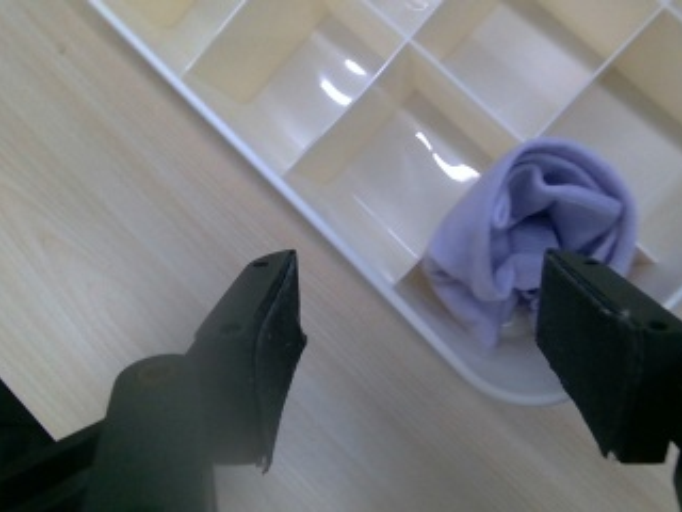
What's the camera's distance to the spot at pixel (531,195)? 14.5 cm
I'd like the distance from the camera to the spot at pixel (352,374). 21.4 cm
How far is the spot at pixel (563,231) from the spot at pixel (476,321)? 4.4 cm
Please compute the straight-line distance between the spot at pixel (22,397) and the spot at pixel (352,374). 18.4 cm
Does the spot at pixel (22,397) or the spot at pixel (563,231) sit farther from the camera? The spot at pixel (22,397)
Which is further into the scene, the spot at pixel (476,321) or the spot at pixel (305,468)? The spot at pixel (305,468)
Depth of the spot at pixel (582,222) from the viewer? 14.4 cm
